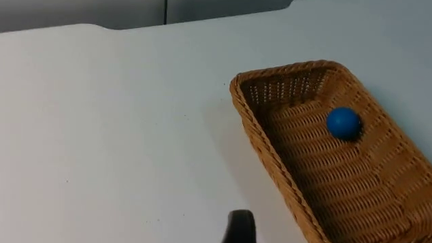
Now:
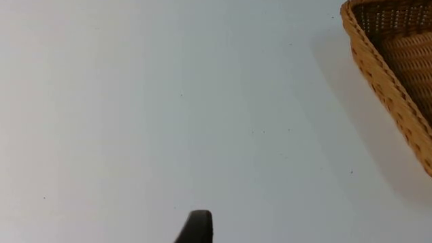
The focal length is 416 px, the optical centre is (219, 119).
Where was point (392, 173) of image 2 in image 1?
out of view
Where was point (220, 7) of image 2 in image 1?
[109, 73]
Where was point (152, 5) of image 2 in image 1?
[32, 70]
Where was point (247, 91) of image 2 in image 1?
[139, 173]
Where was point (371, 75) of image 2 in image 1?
[260, 151]
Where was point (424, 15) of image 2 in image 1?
[307, 85]
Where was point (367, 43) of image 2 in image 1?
[255, 125]
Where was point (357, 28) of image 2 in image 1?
[245, 108]
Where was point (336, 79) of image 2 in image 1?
[228, 155]
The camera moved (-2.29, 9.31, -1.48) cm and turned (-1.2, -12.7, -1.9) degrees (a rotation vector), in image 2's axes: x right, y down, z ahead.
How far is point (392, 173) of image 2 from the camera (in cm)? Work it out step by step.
Match in image 1: out of view, so can't triangulate
Depth by eye ≈ 47.0 cm
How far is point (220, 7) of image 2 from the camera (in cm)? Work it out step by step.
Match in image 1: (109, 73)
Lens distortion: small
With the camera's turn undone = (109, 73) rotated by (1.2, 12.7, 1.9) degrees = (205, 64)
Disparity in y = 64 - 7 = 57 px
Pixels from centre = 64 - 119 = -55 px
Depth = (focal length * move down - pixels from centre * move ahead) / disparity = (416 * 9.31 - (-55) * (-1.48)) / 57 = (3872.96 - 81.4) / 57 = 3791.56 / 57 = 66.5 cm
